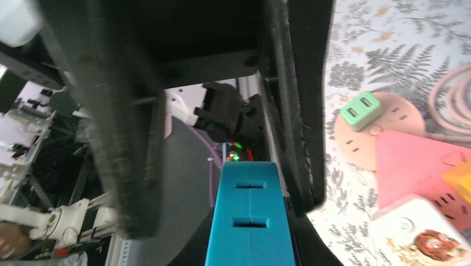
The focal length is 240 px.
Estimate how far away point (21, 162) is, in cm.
272.5
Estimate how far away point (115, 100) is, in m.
0.060
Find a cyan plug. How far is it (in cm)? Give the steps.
Location: (362, 110)
Endpoints: (353, 99), (371, 122)
Apparent size = sqrt((371 - 353)**2 + (122 - 99)**2) = 29 px
True size ~ 3.5 cm
Depth = focal length * true size / apparent size = 240 * 3.5 / 29 = 29.0 cm
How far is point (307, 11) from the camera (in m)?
0.062
